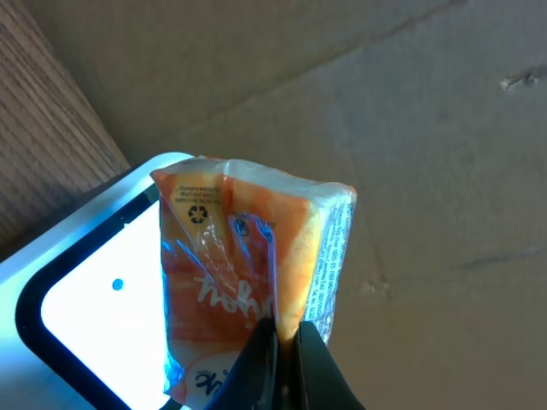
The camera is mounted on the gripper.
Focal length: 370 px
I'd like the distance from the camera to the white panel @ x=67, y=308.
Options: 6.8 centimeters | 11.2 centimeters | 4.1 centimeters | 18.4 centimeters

11.2 centimeters

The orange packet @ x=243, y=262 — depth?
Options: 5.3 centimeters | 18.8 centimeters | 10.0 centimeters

10.0 centimeters

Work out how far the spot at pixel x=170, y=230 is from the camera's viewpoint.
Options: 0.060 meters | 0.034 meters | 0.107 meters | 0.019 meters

0.107 meters

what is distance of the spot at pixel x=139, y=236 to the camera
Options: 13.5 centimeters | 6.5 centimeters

13.5 centimeters

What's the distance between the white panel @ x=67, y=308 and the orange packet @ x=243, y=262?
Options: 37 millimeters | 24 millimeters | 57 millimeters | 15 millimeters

57 millimeters

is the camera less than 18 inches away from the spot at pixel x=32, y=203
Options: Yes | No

Yes

